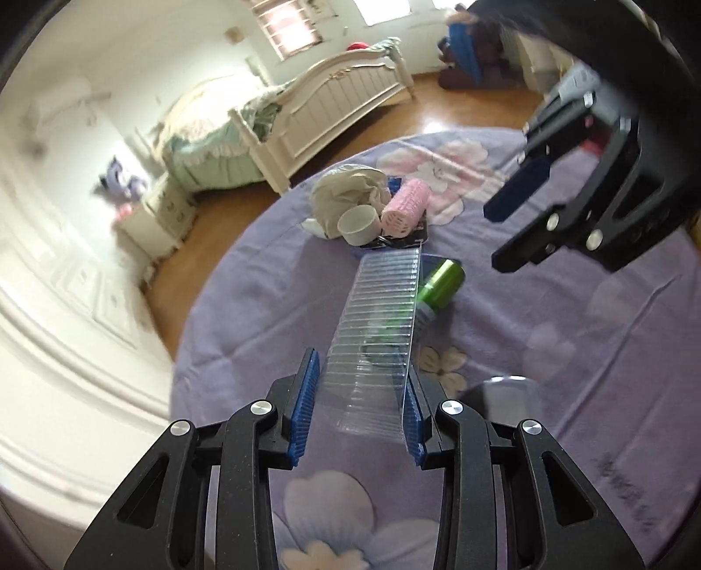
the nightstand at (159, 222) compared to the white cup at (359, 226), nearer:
white cup
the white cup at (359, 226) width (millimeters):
33
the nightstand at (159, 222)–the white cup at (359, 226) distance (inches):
94.3
